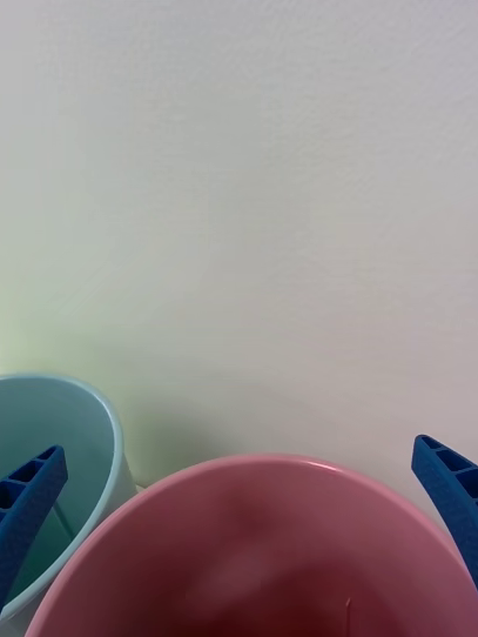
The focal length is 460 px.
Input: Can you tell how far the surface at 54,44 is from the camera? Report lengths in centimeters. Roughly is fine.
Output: Approximately 27 cm.
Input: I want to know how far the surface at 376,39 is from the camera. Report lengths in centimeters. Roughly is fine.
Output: Estimated at 20 cm.
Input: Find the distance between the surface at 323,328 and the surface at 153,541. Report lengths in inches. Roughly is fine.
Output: Best guess: 6 in.
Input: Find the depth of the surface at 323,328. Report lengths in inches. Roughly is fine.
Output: About 11 in.
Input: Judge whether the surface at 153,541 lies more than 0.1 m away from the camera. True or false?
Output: True
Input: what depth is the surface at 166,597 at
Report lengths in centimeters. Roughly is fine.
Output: Its depth is about 23 cm.
